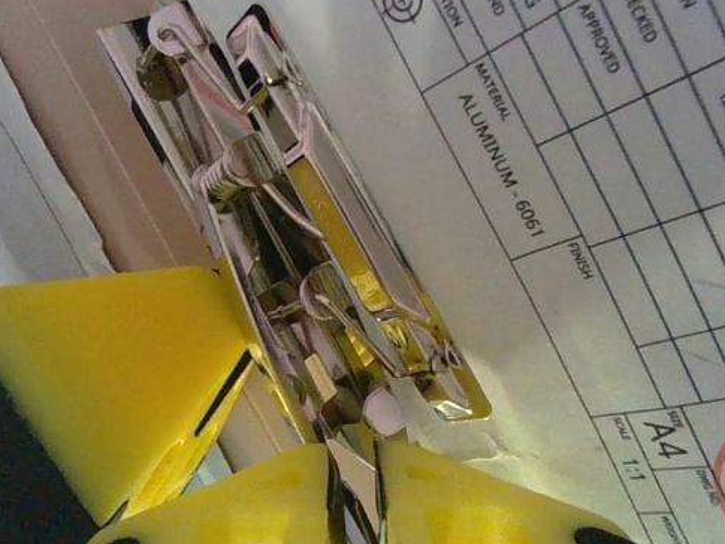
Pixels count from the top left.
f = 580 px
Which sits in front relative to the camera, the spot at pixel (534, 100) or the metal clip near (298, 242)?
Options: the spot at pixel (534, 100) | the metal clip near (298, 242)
the spot at pixel (534, 100)
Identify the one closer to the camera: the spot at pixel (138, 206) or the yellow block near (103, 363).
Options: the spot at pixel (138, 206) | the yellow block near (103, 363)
the yellow block near (103, 363)
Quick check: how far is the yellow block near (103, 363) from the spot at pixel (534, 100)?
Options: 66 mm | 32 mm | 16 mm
66 mm
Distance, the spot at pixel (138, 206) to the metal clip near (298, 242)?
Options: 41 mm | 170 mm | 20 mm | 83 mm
41 mm
